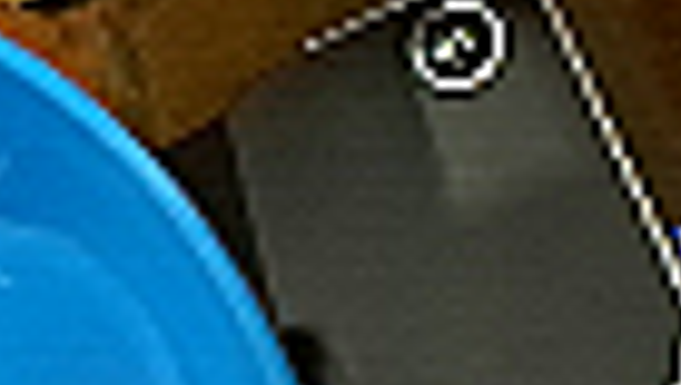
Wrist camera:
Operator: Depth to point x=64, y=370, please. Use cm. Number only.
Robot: 16.5
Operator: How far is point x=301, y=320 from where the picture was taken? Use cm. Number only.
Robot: 58.3
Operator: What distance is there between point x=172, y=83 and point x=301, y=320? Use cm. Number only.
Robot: 50.5
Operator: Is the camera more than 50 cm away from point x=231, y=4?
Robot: yep
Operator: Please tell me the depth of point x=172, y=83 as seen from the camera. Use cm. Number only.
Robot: 101.3
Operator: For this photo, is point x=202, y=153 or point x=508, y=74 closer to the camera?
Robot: point x=508, y=74
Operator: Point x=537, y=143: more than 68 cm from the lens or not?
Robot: nope
